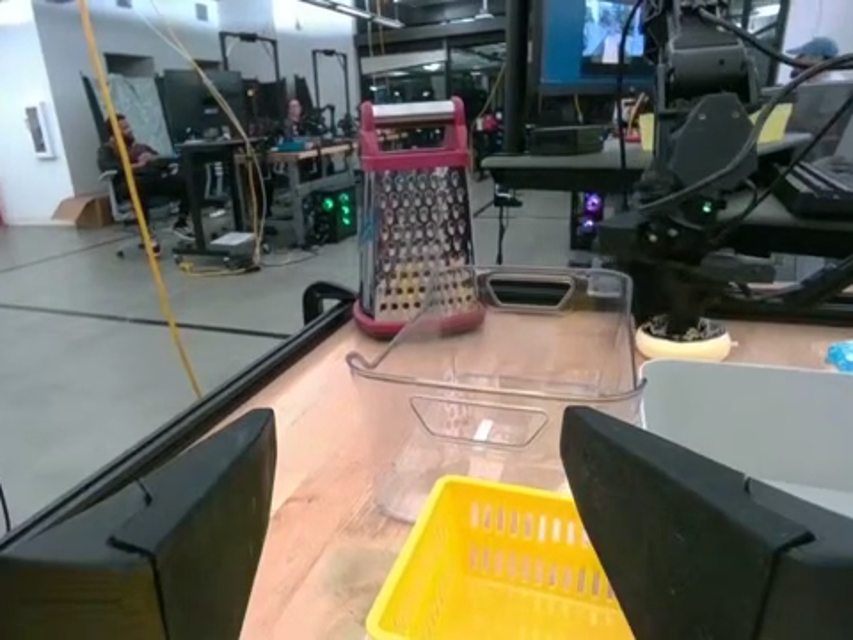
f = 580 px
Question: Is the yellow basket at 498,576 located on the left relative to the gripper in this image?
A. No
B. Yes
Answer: A

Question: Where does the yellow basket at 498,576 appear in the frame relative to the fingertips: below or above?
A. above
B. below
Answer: B

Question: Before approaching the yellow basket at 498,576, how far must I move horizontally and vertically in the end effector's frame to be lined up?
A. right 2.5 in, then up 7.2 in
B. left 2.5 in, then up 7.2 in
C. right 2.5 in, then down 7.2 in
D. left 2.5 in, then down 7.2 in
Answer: C

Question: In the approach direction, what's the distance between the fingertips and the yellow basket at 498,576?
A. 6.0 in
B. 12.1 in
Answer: A

